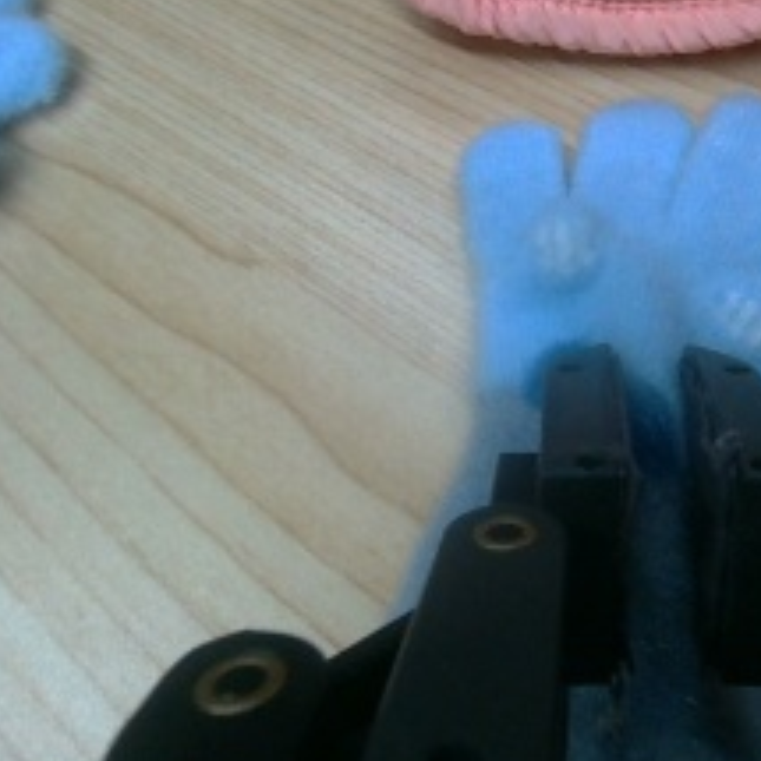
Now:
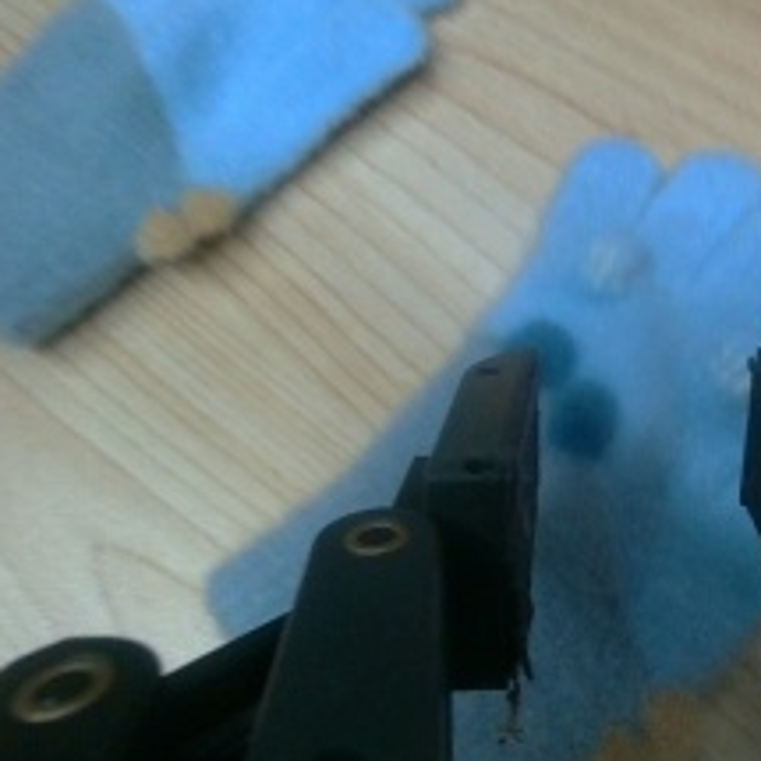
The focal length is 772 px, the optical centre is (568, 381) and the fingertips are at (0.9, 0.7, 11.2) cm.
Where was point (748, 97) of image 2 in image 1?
[403, 203]
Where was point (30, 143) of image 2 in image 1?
out of view
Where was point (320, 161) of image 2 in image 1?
out of view
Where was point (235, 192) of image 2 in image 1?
out of view
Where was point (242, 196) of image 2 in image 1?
out of view
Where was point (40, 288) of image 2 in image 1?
out of view
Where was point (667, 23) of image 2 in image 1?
[319, 113]
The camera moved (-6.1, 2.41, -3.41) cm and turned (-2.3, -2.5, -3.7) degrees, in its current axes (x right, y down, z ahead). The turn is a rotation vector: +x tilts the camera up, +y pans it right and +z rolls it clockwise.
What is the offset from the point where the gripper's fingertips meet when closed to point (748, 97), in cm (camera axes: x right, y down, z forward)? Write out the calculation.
Same point in image 1: (403, 203)
Lens distortion: small
Corrected for the turn = (403, 203) rotated by (2.3, 2.5, 3.7) degrees = (449, 162)
Parallax in x = 449 - 748 = -299 px
Pixels from centre = 449 - 568 = -119 px
Depth = (focal length × move right - pixels from centre × move ahead) / parallax = (772 × (-6.1) - (-119) × (-3.41)) / (-299) = (-4709.2 - 405.79) / (-299) = -5114.99 / (-299) = 17.1 cm
Right of the camera = (x - centre x) × depth / focal length = (748 - 568) × 17.1 / 772 = 4.0 cm
Down from the camera = (y - centre y) × depth / focal length = (97 - 381) × 17.1 / 772 = -6.3 cm
From the fingertips = (right, down, depth) - fingertips = (4.0, -6.3, 17.1) - (0.9, 0.7, 11.2) = (3.1, -7.0, 5.9) cm
Between the fingers? no
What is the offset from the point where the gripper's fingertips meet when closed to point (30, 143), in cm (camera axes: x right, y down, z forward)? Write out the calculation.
Same point in image 1: out of view, so can't triangulate
Depth ≈ 14.9 cm
Right of the camera = (x - centre x) × depth / focal length = (30 - 568) × 14.9 / 772 = -10.4 cm
Down from the camera = (y - centre y) × depth / focal length = (143 - 381) × 14.9 / 772 = -4.6 cm
From the fingertips = (right, down, depth) - fingertips = (-10.4, -4.6, 14.9) - (0.9, 0.7, 11.2) = (-11.3, -5.3, 3.7) cm
Between the fingers? no
